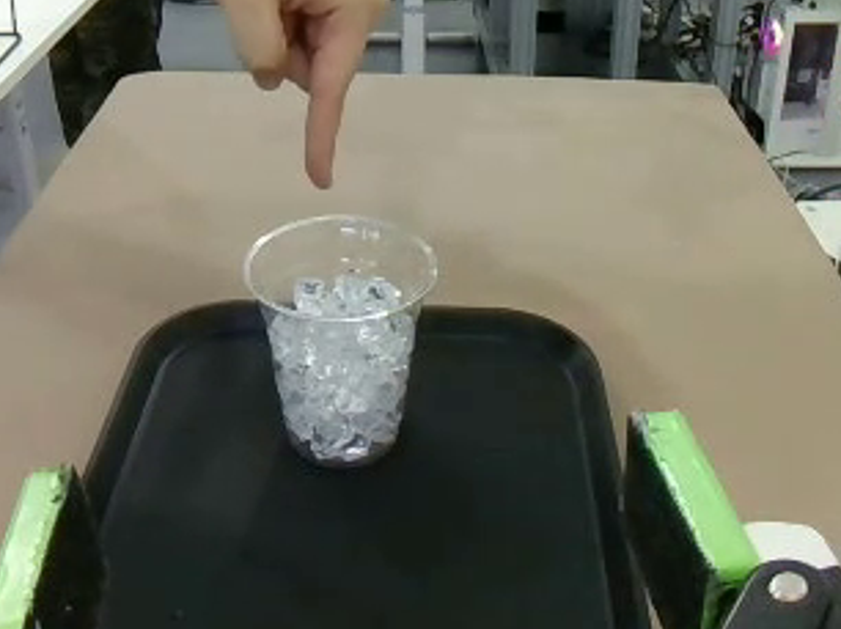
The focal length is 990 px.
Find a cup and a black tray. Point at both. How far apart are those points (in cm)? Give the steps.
Cup: pixel (336, 284), depth ≈ 49.7 cm
Black tray: pixel (410, 619), depth ≈ 41.1 cm
Difference in the image plane ≈ 14.7 cm
Depth difference = 49.7 − 41.1 = 8.6 cm
Distance = √(difference in the image plane² + depth difference²) = √(14.7² + 8.6²) = 17.0 cm
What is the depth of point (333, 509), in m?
0.47
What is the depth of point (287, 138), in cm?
83.6
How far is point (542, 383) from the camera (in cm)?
55.6
